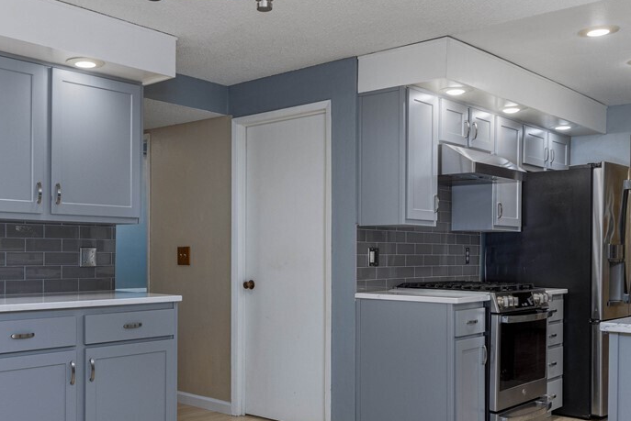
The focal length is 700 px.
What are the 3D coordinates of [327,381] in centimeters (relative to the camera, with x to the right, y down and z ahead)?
(5, 112, 449)

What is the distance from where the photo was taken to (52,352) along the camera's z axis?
10.2 feet

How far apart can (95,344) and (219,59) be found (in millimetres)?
1975

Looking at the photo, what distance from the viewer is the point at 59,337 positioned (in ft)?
10.3

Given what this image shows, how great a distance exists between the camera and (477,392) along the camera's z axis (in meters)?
4.24

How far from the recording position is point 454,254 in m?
5.54

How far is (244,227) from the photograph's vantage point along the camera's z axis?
497 centimetres

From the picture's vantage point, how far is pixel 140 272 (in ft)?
18.7

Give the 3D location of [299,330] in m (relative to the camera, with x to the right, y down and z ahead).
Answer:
(-0.13, 0.82, 4.64)

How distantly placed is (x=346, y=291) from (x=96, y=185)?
1.69 m

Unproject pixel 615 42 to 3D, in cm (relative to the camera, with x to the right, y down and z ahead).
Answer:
(170, -95, 449)

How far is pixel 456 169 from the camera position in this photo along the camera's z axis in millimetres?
4559

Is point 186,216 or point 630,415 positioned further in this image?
point 186,216

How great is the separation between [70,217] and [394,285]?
2286 mm

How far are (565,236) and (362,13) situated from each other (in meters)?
2.69

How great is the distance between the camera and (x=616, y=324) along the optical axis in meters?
2.62

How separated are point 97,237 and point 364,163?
1.69m

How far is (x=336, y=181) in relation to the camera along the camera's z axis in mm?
4509

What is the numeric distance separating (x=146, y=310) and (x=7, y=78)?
4.44 feet

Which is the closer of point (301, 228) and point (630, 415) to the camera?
point (630, 415)
